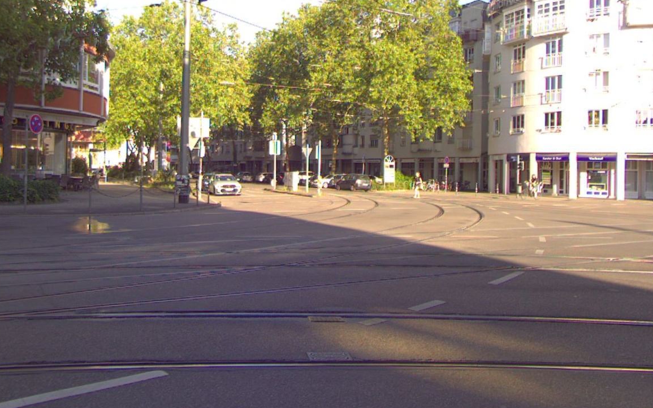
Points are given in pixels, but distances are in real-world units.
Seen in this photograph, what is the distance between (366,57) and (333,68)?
21.7ft

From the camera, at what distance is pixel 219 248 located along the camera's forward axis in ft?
32.1

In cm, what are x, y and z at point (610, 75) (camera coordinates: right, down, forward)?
(2101, -937, 4456)

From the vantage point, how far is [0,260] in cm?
777

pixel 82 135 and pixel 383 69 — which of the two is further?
pixel 82 135

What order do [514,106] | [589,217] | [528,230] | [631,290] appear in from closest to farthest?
[631,290] → [528,230] → [589,217] → [514,106]

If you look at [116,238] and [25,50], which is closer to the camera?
[116,238]

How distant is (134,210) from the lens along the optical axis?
735 inches

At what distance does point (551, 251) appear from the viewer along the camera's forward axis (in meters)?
11.1

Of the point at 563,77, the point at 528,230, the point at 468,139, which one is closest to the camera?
the point at 528,230

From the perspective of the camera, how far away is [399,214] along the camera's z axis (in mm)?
19080

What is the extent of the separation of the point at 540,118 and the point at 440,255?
4116 centimetres

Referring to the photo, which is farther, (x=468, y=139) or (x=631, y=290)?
(x=468, y=139)

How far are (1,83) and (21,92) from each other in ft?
3.18

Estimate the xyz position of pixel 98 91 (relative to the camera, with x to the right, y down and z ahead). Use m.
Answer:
(-12.67, -6.01, 29.32)

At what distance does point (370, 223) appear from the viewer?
15.1 meters

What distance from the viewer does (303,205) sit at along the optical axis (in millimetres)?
22992

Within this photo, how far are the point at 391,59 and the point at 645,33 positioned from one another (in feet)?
60.1

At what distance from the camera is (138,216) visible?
51.7 ft

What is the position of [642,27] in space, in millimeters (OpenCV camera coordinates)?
(23049, -12577, 43933)

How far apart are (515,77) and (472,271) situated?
4437 cm

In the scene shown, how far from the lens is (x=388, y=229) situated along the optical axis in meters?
14.1

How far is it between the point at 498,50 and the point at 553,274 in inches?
1810
